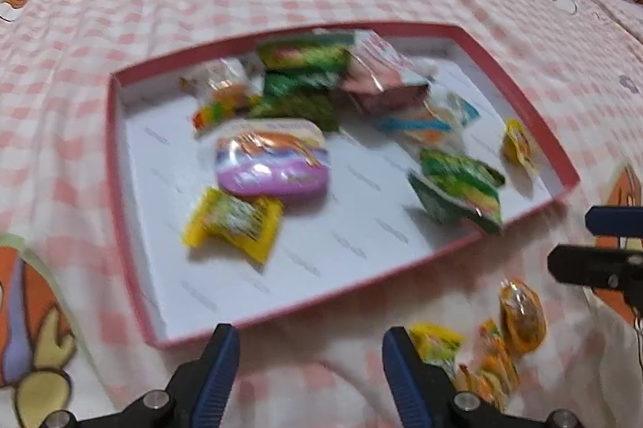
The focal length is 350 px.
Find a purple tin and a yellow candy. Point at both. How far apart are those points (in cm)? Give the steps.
Purple tin: at (273, 167), depth ≈ 17.2 cm
Yellow candy: at (235, 223), depth ≈ 15.6 cm
Difference across the image ≈ 3.4 cm
Depth difference = 17.2 - 15.6 = 1.6 cm
Straight-line distance = √(difference across the image² + depth difference²) = √(3.4² + 1.6²) = 3.8 cm
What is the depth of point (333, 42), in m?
0.180
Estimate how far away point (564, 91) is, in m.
0.254
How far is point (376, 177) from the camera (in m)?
0.197
